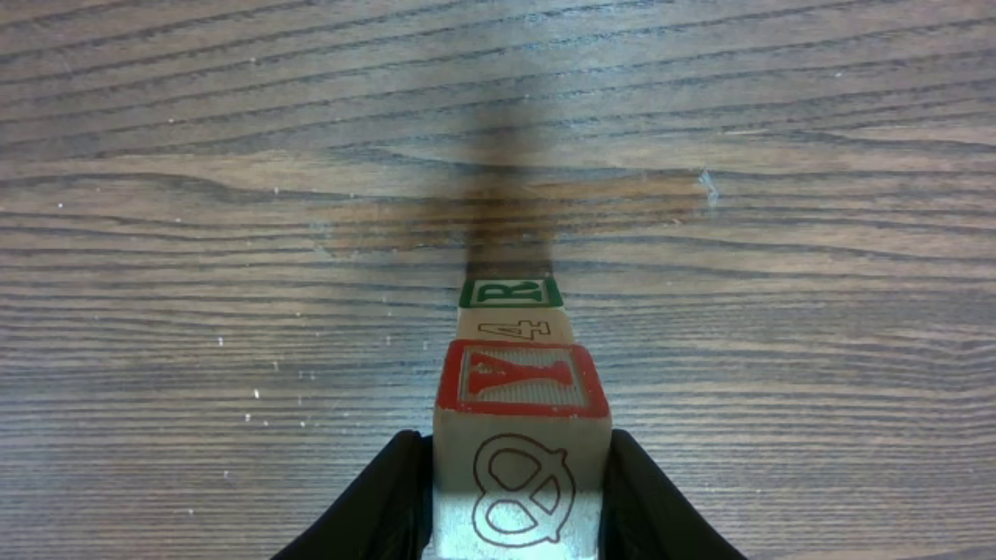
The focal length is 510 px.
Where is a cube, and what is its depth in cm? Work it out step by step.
Position in the image: (520, 420)
Opposite edges: (434, 448), (607, 451)
Apparent span = √((607 − 434)² + (451 − 448)²) = 173 px
Actual span ≈ 3.0 cm
Distance from the camera = focal length × actual span / apparent span = 510 × 3.0 / 173 = 8.8 cm
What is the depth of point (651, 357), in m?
0.178
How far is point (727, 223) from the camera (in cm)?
16.4
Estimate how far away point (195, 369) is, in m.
0.180
